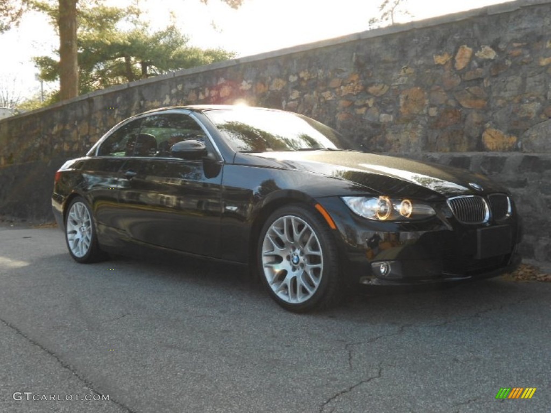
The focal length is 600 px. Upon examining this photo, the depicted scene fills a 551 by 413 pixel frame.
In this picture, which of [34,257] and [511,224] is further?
[34,257]

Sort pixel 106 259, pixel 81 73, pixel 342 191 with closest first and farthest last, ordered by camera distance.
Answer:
1. pixel 342 191
2. pixel 106 259
3. pixel 81 73

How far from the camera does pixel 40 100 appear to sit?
193 ft

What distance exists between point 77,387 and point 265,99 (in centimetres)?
675

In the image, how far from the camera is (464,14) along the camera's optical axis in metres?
6.67

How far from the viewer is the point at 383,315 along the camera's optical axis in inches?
159

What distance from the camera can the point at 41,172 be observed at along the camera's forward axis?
14141 mm

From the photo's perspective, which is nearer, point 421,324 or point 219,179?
point 421,324

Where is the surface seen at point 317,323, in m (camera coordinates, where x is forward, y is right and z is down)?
(3.88, 0.27, 0.75)

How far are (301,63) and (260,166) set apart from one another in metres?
4.55

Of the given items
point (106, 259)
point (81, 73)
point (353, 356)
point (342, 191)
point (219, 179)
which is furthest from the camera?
point (81, 73)

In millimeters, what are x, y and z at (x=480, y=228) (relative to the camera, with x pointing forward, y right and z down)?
(3971, 1348, 147)

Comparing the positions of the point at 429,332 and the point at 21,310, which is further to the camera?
the point at 21,310

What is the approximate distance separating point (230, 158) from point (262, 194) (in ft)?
1.63

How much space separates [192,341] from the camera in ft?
11.8

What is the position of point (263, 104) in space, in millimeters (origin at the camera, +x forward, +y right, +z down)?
(9141, -175, -1553)

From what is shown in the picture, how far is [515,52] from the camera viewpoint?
630cm

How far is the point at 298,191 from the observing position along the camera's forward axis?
13.2ft

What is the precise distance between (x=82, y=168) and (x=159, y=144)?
4.57 feet

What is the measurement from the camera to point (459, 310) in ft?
13.5

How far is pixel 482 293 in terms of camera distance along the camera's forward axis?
182 inches

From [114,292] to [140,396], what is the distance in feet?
7.40

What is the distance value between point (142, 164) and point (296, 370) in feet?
9.58
